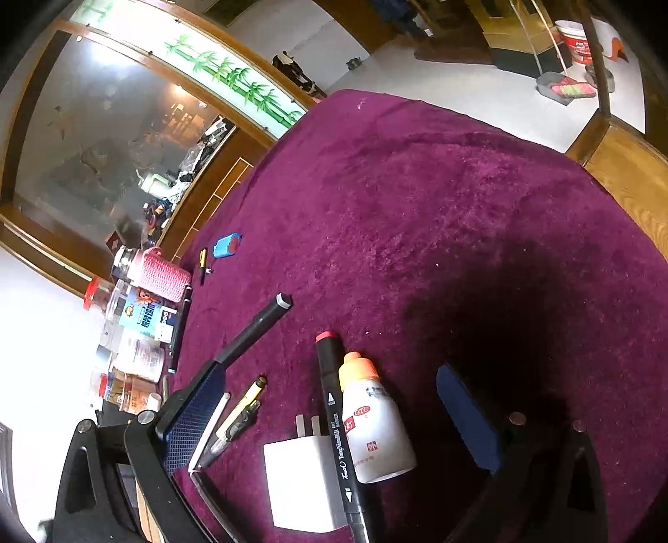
The z-distance from the camera to the spot at pixel (160, 297) is 513 mm.
Between the spot at pixel (497, 276) and the spot at pixel (221, 347), the one that lies farther from the camera is the spot at pixel (221, 347).
Of the spot at pixel (253, 265) and the spot at pixel (472, 140), the shallower in depth is the spot at pixel (472, 140).
The spot at pixel (258, 216) has a depth from the camera of 361 mm.
From where the picture was taken, the spot at pixel (539, 273) is about 89 mm away.
